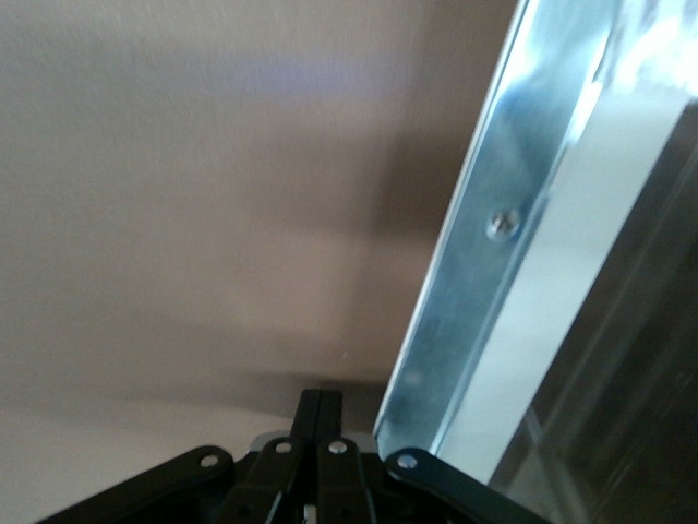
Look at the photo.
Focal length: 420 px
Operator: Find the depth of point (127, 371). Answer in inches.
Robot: 6.4 inches
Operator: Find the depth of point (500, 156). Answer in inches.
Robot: 3.8 inches
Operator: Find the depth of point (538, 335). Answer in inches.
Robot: 4.7 inches
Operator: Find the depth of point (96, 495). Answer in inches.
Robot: 3.5 inches
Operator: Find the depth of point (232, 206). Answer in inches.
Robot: 5.3 inches
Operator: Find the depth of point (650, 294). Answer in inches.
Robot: 5.5 inches
